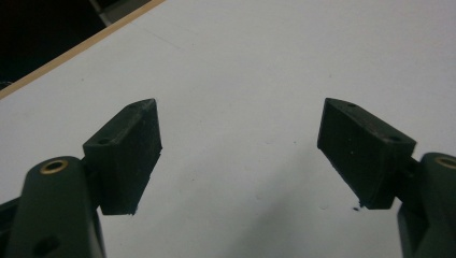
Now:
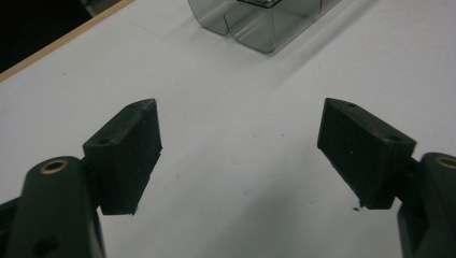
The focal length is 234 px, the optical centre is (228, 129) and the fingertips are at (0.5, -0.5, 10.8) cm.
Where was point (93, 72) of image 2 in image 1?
[109, 78]
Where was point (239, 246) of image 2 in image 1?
[251, 249]
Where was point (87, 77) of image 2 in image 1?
[104, 83]
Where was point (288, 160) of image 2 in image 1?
[301, 167]
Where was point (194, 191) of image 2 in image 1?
[206, 195]
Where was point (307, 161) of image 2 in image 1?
[319, 168]
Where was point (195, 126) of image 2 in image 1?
[207, 131]
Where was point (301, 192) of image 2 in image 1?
[313, 198]
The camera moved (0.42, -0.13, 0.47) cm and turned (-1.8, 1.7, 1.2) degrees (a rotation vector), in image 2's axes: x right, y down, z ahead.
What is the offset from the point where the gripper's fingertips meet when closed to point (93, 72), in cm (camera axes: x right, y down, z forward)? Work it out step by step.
Same point in image 1: (109, 78)
Lens distortion: small
With the camera's turn undone = (109, 78) rotated by (1.8, -1.7, -1.2) degrees = (98, 72)
Parallax in x = 98 − 93 = 5 px, too small to triangulate
Estimated depth ≈ 26.7 cm
Right of the camera ≈ -15.6 cm
Down from the camera ≈ -6.6 cm
Offset = (right, down, depth) − fingertips = (-15.6, -6.6, 26.7) − (0.5, -0.5, 10.8) = (-16.1, -6.1, 15.9) cm
Between the fingers? no
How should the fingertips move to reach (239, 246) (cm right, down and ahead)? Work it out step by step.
Same point in image 1: (251, 249)
Lens distortion: small
With the camera's turn undone = (251, 249) rotated by (1.8, -1.7, -1.2) degrees = (246, 239)
Parallax in x = 246 − 239 = 7 px, too small to triangulate
Estimated depth ≈ 12.1 cm
Right of the camera = (x − centre x) × depth ÷ focal length = (239 − 228) × 12.1 ÷ 234 = 0.6 cm
Down from the camera = (y − centre y) × depth ÷ focal length = (246 − 129) × 12.1 ÷ 234 = 6.0 cm
Offset = (right, down, depth) − fingertips = (0.6, 6.0, 12.1) − (0.5, -0.5, 10.8) = (0.1, 6.5, 1.3) cm
Between the fingers? no
